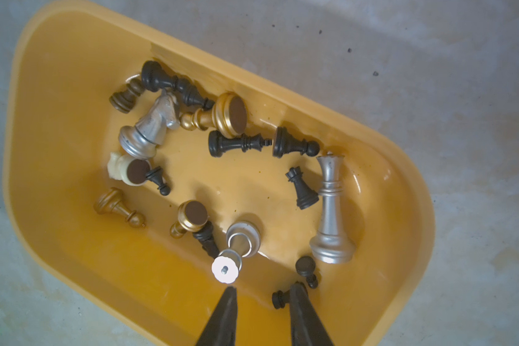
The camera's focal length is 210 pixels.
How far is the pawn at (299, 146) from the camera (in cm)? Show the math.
Actual size ≈ 3.2 cm
Edges: (274, 141), (319, 150)
Size in pixels = √((319 - 274)² + (150 - 141)²) = 46 px
Depth = focal length · actual size / size in pixels = 210 · 3.2 / 46 = 14.6 cm
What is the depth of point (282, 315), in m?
0.177
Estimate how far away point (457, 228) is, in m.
0.148
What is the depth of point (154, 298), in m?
0.154
